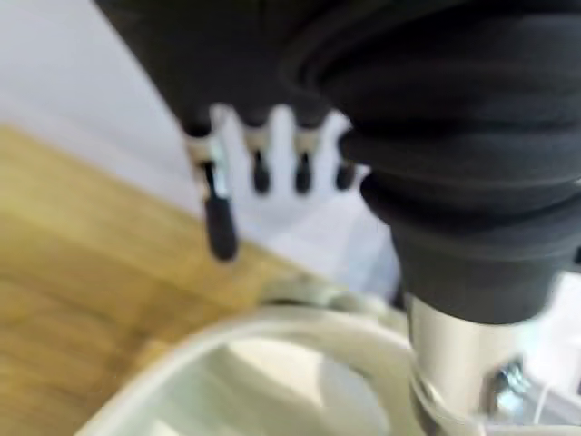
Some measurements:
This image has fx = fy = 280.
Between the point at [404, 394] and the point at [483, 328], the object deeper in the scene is the point at [404, 394].
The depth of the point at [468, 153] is 6.6 cm.
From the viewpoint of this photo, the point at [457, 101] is 6.5 cm away.
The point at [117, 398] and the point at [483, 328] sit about 16.7 cm from each other.
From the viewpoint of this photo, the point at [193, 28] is 7.2 cm away.
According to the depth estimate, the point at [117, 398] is 14.1 cm from the camera.
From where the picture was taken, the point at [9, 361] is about 21.9 cm away.
